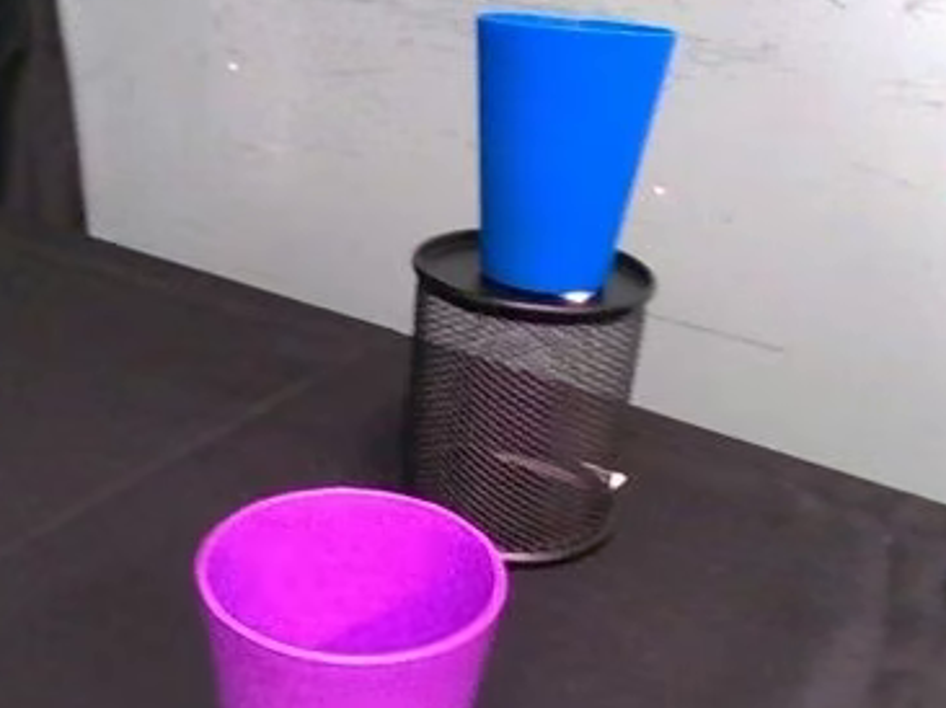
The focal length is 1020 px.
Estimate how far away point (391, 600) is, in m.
0.25
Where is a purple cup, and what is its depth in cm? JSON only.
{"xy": [350, 598], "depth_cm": 24.7}
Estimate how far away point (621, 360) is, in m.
0.34
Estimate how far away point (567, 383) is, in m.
0.33
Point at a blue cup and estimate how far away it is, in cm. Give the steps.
Position in the image: (569, 86)
Edge pixels: (481, 148), (638, 163)
Apparent size = √((638 − 481)² + (163 − 148)²) = 158 px
Physical size ≈ 4.9 cm
Distance from the camera = focal length × physical size ÷ apparent size = 1020 × 4.9 ÷ 158 = 31.6 cm
